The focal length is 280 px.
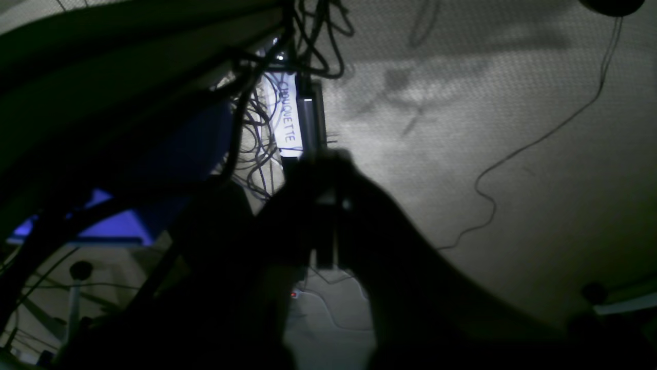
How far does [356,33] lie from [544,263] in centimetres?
94.4

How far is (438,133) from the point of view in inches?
27.48

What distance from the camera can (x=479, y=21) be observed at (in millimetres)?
562

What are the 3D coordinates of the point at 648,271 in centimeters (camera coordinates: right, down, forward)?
(109.4, 29.4, 93.9)

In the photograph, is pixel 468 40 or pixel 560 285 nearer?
pixel 468 40

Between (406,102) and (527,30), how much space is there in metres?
0.27

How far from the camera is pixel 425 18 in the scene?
56.5 centimetres

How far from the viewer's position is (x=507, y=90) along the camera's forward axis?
0.64 m

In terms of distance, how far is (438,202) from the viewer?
81.3cm

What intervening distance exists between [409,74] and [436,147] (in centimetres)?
20.2

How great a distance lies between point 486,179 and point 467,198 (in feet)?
0.24

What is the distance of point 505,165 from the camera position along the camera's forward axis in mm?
739

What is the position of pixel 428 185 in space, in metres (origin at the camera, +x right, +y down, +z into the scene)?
(0.279, 0.001, 0.783)

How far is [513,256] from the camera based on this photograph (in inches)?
36.16

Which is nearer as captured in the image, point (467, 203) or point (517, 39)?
point (517, 39)

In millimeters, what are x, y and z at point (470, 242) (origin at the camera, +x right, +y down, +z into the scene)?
(450, 182, 892)

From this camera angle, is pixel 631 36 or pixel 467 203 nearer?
pixel 631 36

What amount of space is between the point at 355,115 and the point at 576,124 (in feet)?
1.75

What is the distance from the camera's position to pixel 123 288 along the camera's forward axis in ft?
3.82

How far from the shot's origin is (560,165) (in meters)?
0.73

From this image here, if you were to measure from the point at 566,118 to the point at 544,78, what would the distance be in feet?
0.43
